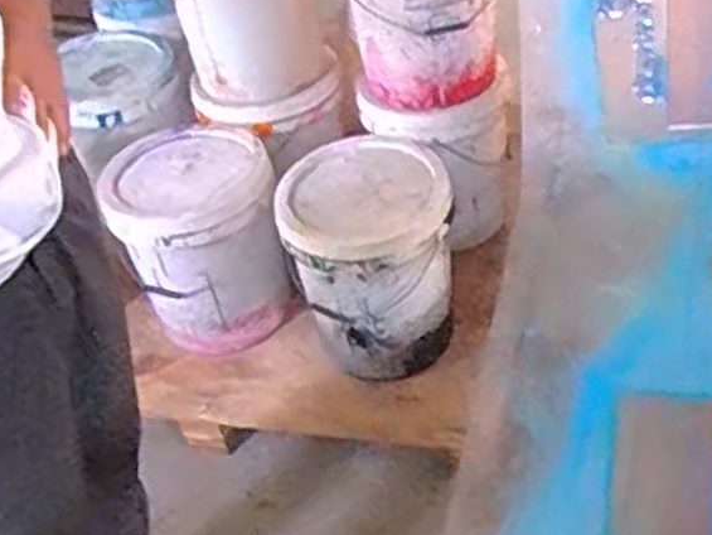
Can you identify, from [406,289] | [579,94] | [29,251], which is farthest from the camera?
[406,289]

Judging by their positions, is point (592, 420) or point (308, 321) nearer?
point (592, 420)

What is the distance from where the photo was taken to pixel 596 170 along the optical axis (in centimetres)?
87.0

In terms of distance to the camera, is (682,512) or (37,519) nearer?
(682,512)

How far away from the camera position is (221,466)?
73.67 inches

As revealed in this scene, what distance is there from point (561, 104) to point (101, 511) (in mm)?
801

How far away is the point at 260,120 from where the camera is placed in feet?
6.37

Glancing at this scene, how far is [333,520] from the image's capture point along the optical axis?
5.842 feet

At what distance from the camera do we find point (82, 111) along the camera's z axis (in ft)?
6.87

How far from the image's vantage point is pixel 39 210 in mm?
990

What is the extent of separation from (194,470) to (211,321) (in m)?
0.28

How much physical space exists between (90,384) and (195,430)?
2.402 ft

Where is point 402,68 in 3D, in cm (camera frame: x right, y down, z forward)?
(8.6, -36.2, 179.9)

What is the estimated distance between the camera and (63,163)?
1074 millimetres

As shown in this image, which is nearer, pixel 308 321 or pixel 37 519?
pixel 37 519

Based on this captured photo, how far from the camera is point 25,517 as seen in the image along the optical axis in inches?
48.11

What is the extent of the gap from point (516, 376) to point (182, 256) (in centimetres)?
107.9

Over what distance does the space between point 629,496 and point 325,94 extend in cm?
139.7

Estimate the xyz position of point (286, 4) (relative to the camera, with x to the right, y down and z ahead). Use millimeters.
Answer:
(-126, -484, 1836)

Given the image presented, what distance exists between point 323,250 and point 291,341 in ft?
1.01

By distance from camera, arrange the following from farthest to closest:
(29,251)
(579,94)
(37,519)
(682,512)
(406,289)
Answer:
(406,289), (37,519), (29,251), (579,94), (682,512)

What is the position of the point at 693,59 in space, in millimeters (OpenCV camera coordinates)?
(302, -186, 855)

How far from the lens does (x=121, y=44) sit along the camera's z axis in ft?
7.23
